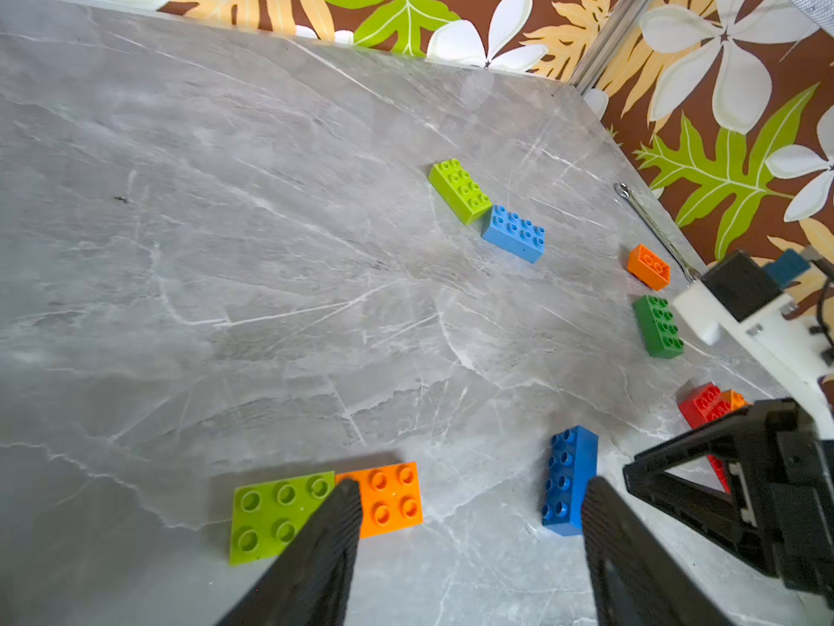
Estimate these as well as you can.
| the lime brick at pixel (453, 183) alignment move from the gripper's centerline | left 1.7 cm and up 0.8 cm |
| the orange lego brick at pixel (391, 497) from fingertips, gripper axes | left 4.6 cm, down 10.9 cm and forward 7.9 cm |
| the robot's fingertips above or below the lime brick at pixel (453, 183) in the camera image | below |
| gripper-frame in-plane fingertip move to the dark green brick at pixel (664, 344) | right 20.6 cm and down 14.1 cm |
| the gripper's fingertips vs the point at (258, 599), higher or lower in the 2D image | higher |
